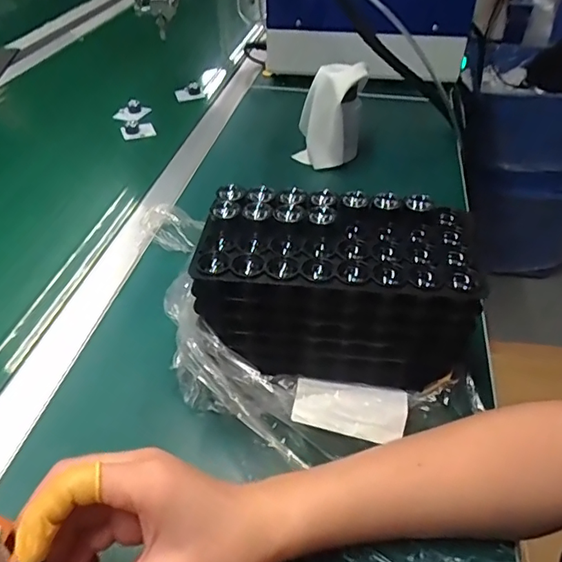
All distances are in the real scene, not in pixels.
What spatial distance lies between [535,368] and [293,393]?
2.125 feet

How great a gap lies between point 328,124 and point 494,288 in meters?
1.088

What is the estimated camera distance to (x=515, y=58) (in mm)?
1360

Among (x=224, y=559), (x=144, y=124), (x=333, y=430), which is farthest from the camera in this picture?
(x=144, y=124)

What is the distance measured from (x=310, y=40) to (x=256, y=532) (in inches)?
29.62

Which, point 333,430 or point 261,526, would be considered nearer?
point 261,526

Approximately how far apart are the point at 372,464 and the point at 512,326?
144.8 cm

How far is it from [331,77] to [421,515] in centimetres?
49.9

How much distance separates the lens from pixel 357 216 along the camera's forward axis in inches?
14.99

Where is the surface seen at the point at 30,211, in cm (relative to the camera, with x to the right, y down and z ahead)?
(-44.7, -12.3, 92.0)

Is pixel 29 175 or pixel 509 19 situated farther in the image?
pixel 509 19

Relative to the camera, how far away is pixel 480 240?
56.57 inches

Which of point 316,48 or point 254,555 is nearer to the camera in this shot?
point 254,555

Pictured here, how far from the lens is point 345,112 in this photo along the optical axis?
2.117ft

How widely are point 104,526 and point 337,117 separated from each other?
1.710ft

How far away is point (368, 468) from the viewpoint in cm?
31.2

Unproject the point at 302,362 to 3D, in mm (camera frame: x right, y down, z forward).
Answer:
(16, 61, 388)

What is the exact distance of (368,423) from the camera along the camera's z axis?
36.0 cm

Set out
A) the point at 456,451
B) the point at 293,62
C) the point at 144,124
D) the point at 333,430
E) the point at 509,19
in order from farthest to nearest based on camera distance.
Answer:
1. the point at 509,19
2. the point at 293,62
3. the point at 144,124
4. the point at 333,430
5. the point at 456,451

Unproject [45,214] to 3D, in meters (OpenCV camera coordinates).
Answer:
(-0.430, -0.121, 0.942)

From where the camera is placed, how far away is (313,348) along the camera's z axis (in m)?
0.379

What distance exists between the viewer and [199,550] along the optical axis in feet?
0.827

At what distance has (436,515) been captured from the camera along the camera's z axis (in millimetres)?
307
